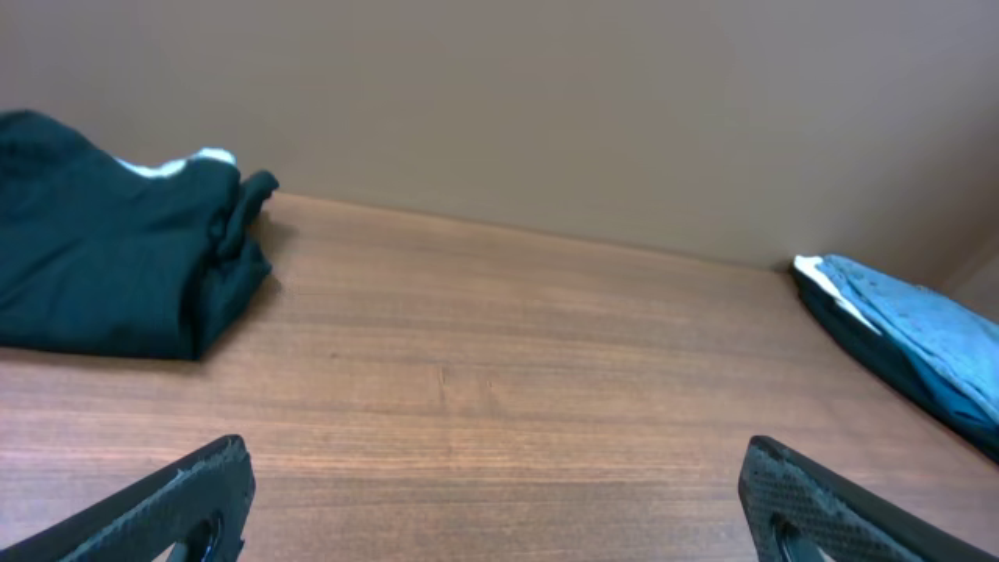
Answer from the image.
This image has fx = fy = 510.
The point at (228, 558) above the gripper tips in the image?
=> No.
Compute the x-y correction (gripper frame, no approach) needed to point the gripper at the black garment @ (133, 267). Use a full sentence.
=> The in-plane displacement from the gripper axis to the black garment @ (133, 267) amounts to 24.0 cm left and 6.4 cm down.
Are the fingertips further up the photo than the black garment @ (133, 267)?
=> No.
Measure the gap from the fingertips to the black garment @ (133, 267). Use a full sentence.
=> The black garment @ (133, 267) is located 33.7 cm from the end effector's fingertips.
